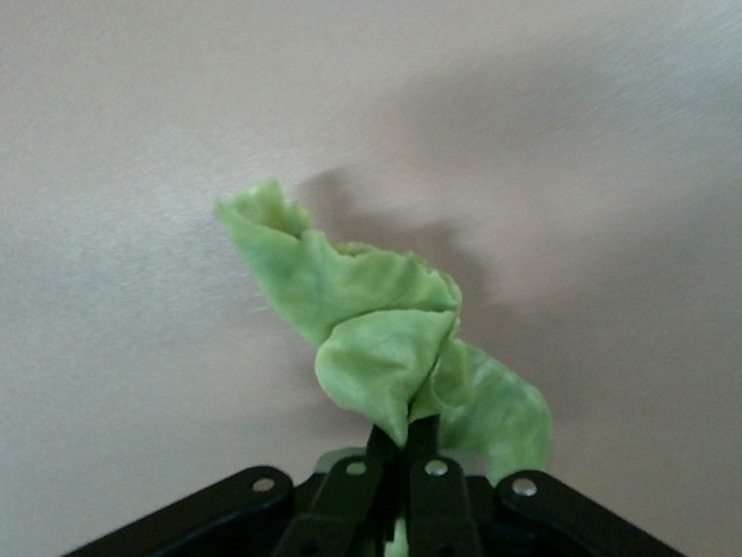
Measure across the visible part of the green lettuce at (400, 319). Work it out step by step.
Actual size ~ 4.4 cm
Opposite edges: (320, 382), (452, 280)
Size in the image = sqrt((452 - 320)**2 + (382 - 280)**2) = 167 px
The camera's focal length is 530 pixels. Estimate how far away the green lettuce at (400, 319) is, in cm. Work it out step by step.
Depth = focal length * actual size / size in the image = 530 * 4.4 / 167 = 14.0 cm
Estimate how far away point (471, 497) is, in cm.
11.3
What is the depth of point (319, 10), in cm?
15.5
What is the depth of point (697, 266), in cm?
16.7
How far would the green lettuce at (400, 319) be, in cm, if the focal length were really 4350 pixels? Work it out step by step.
Depth = focal length * actual size / size in the image = 4350 * 4.4 / 167 = 114.6 cm
